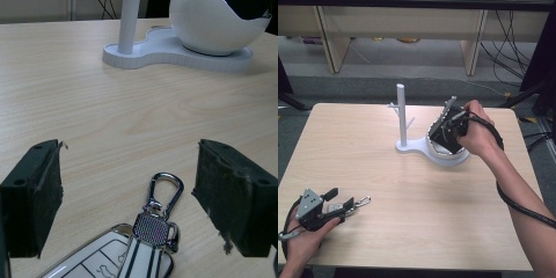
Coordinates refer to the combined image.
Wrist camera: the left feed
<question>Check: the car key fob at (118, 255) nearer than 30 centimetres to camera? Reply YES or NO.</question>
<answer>YES.</answer>
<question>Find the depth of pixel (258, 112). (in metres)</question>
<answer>Close to 0.276 metres.</answer>
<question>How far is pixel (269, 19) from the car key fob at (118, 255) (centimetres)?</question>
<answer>My estimate is 36.5 centimetres.</answer>
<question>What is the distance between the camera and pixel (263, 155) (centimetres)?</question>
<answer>Estimated at 21.4 centimetres.</answer>
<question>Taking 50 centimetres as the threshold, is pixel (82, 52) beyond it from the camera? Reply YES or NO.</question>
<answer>NO.</answer>
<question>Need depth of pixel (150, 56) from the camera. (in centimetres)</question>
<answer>Its depth is about 33.1 centimetres.</answer>
